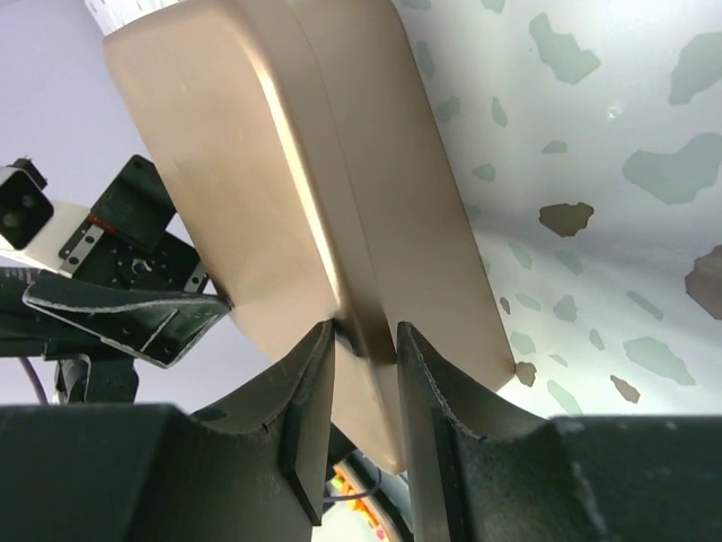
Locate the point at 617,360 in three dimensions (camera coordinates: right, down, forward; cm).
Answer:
(8.0, 2.7, 14.3)

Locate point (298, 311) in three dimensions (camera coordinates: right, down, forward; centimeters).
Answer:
(-2.7, 1.3, 17.1)

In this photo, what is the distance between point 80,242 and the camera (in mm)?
311

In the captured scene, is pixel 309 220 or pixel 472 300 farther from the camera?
pixel 472 300

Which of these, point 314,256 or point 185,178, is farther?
point 185,178

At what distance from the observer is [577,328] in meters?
0.15

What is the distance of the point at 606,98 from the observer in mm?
98

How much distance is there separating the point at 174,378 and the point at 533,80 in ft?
3.01

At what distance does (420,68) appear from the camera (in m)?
0.14

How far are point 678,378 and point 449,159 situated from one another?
0.10 meters

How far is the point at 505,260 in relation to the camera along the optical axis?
16.2 cm

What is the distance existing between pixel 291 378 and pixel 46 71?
2.773 ft

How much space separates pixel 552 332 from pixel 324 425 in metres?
0.09

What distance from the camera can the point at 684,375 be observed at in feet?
0.40

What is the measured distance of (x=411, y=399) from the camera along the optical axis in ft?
0.36

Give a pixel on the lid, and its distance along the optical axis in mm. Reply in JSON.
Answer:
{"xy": [216, 148], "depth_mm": 152}

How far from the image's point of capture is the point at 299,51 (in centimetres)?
10.9

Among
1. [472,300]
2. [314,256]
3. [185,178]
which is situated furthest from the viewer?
[185,178]
